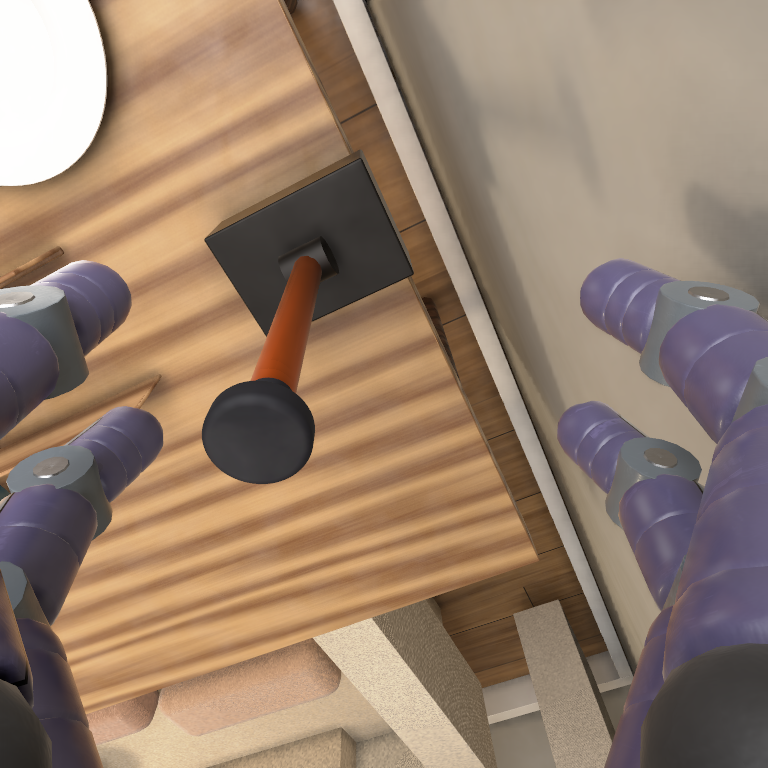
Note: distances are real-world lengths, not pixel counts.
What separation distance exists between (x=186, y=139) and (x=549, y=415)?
0.694m

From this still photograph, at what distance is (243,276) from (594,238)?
0.948ft

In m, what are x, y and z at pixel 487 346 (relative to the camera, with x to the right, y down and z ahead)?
(0.264, -0.096, 1.357)

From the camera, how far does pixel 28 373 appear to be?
100 millimetres

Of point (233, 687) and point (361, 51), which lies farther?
point (233, 687)

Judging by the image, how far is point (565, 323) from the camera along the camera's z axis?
0.398 metres

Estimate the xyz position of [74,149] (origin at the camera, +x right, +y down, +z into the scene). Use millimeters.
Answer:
(-249, -188, 427)

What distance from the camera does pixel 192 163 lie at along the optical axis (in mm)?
448

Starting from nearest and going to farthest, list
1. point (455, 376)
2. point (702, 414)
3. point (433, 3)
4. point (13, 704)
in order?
1. point (13, 704)
2. point (702, 414)
3. point (433, 3)
4. point (455, 376)

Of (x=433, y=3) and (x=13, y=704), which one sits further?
(x=433, y=3)

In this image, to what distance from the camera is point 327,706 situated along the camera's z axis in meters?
1.552

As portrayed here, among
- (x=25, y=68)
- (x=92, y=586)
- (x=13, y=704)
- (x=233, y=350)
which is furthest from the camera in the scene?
(x=92, y=586)

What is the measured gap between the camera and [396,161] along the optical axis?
48.98 inches

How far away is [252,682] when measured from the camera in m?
1.272

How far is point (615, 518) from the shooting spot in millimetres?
143

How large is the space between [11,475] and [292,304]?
19.7cm

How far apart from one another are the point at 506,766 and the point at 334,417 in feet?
7.256

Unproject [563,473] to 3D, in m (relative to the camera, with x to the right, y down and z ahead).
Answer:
(0.407, 0.203, 1.206)

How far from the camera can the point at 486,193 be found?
1.716ft

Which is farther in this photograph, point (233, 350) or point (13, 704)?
point (233, 350)

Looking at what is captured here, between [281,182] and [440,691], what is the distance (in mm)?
1300

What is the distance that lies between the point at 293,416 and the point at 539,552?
189.7cm

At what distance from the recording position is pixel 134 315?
51.3 centimetres
